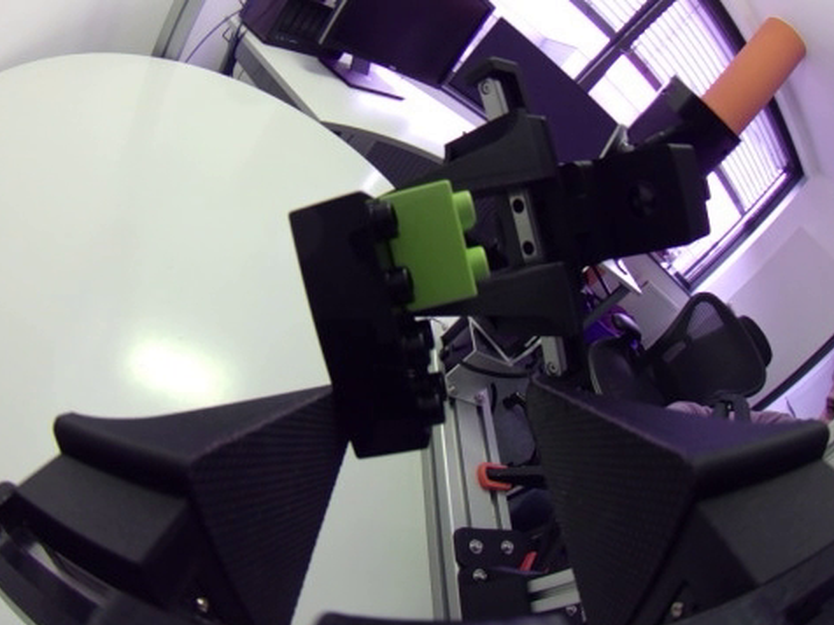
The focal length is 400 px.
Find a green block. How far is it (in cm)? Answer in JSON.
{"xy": [447, 265], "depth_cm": 10.1}
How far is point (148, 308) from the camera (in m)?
0.304
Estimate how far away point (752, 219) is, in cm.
279.3
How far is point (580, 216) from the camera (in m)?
0.166
